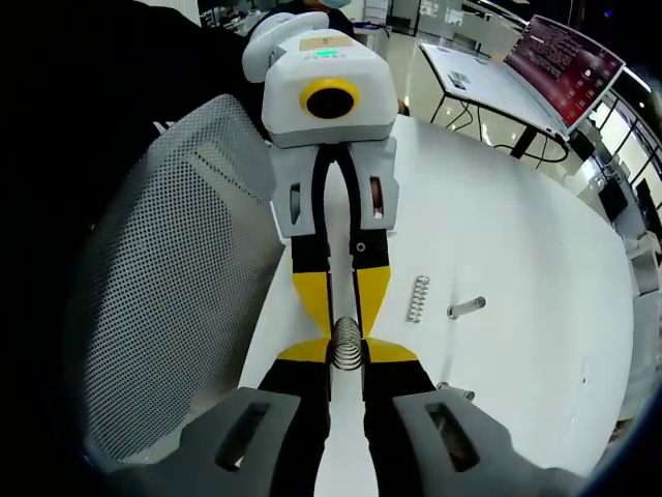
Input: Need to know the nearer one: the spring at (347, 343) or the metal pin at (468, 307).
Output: spring
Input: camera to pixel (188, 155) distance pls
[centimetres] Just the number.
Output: 14.7
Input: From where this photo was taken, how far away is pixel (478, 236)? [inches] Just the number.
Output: 10.3
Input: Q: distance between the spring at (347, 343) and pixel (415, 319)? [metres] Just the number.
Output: 0.125
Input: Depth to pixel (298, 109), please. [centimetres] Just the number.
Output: 8.7
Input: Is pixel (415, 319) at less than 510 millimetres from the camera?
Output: Yes
